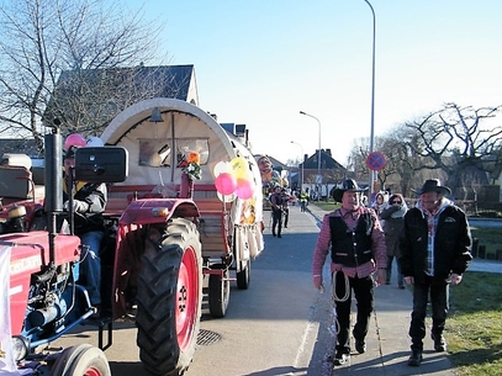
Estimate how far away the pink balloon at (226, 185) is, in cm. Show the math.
Edge pixels: (226, 172), (226, 196)
Actual size ≈ 30.9 cm
Size in the image = 196 − 172 = 24 px
Focal length ≈ 610 px
Distance = focal length × actual size / size in the image = 610 × 30.9 / 24 = 785.4 cm
